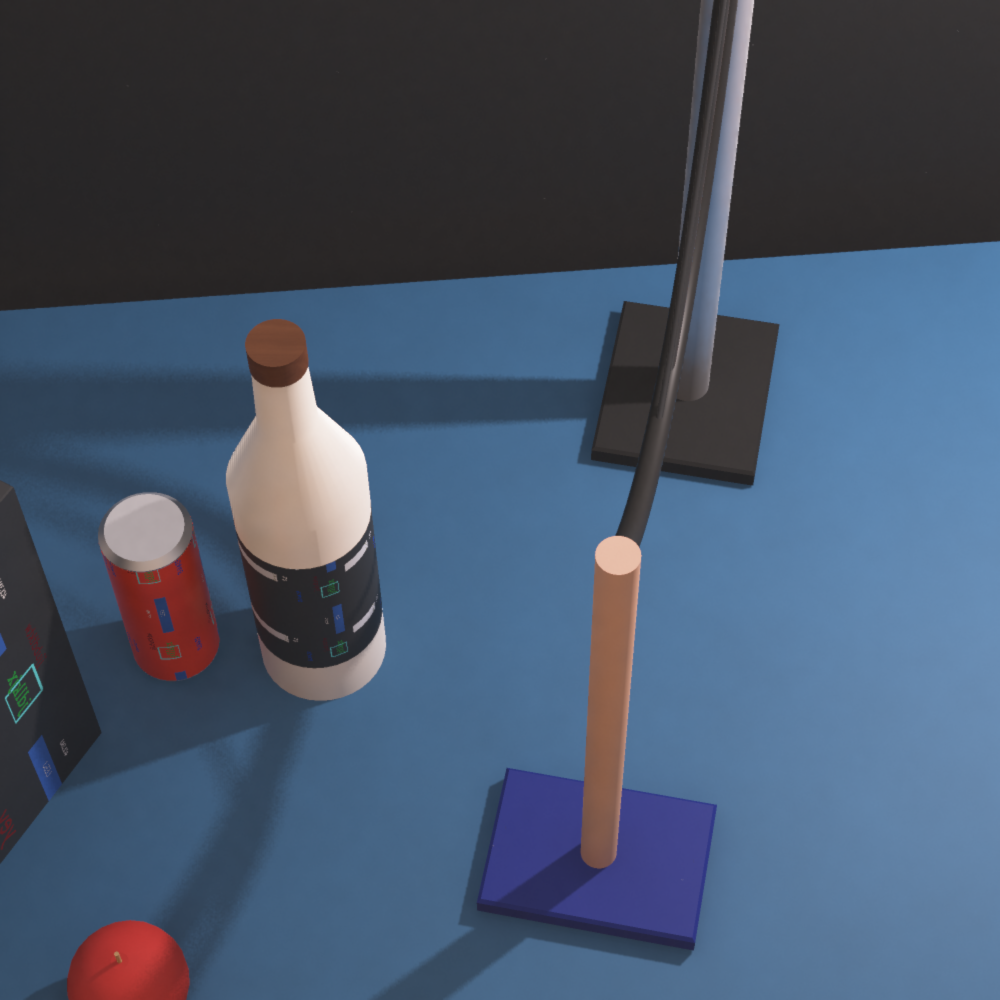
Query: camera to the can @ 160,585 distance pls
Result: 1197 millimetres.
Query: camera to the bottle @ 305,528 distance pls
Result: 1128 millimetres.
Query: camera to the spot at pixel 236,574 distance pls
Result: 1334 millimetres.
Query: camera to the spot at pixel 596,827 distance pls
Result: 1161 millimetres.
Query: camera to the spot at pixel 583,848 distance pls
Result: 1196 millimetres.
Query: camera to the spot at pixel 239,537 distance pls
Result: 1169 millimetres.
